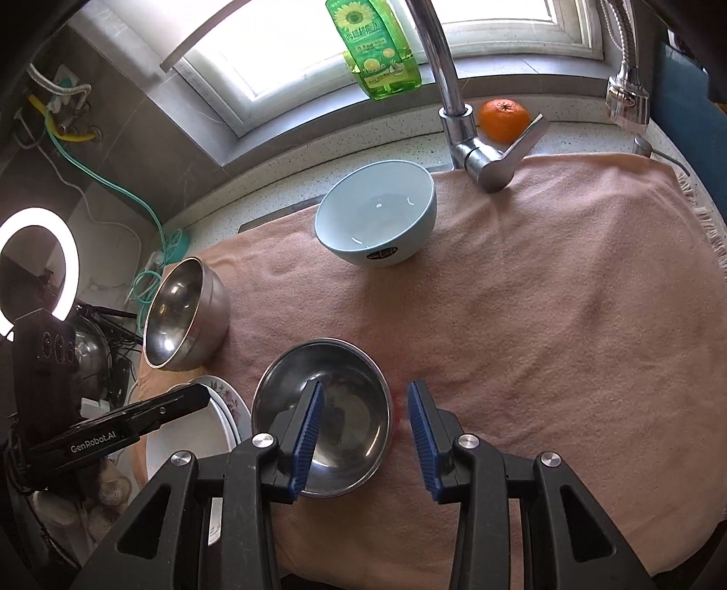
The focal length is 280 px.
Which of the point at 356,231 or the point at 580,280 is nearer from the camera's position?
the point at 580,280

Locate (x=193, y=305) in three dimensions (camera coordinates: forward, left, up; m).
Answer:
(0.319, 0.225, 0.014)

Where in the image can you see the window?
[291, 49]

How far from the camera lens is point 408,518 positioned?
6.73 inches

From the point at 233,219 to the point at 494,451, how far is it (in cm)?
58.2

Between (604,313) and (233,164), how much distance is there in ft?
2.030

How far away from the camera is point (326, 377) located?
21.1 cm

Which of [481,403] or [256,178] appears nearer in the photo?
[481,403]

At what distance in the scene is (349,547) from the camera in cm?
17.5

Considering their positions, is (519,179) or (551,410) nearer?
(551,410)

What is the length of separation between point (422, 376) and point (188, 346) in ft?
0.757

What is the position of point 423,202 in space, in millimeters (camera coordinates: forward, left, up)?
(220, -49, 95)

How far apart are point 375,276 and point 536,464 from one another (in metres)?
0.218

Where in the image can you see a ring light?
(38, 268)

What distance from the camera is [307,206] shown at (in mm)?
408

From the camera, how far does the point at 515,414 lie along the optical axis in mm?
172

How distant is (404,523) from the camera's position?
170mm

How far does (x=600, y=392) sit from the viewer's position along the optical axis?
14.8 cm

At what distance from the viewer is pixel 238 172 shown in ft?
1.566
